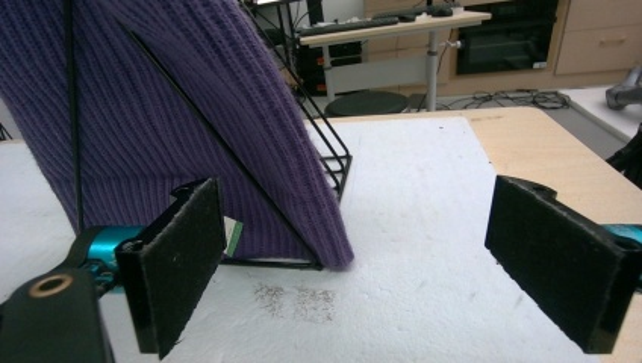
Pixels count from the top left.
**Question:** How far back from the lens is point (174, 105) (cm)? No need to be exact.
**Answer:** The depth is 18 centimeters.

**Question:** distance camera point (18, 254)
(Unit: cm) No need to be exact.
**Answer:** About 27 centimeters from the camera.

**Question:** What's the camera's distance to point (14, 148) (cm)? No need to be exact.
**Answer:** Roughly 54 centimeters.

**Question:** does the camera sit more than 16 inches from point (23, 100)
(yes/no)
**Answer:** no

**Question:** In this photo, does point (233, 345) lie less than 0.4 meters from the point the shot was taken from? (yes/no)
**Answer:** yes

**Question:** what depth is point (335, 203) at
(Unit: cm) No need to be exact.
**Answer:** 19 centimeters from the camera.

